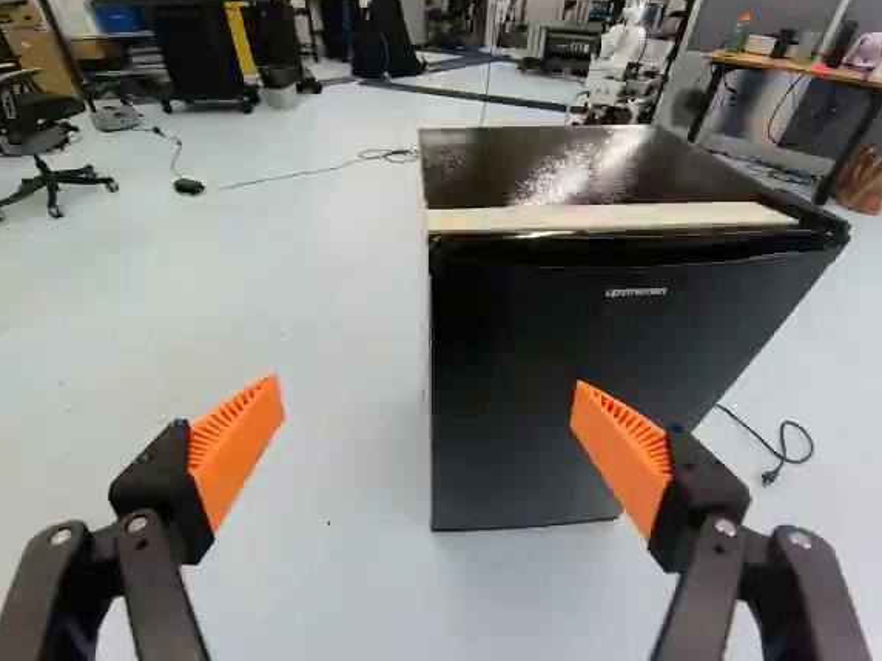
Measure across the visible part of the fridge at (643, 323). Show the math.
Real size ≈ 45.9 cm
Edges: (429, 330), (785, 319)
Size in the image = √((785 − 429)² + (330 − 319)²) = 356 px
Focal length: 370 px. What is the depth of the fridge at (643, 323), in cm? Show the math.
Distance = focal length × real size / size in the image = 370 × 45.9 / 356 = 47.7 cm
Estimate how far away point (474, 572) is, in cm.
81.4
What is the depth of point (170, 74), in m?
3.576
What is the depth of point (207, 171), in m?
2.621
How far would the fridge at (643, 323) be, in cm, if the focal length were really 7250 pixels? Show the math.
Distance = focal length × real size / size in the image = 7250 × 45.9 / 356 = 934.8 cm
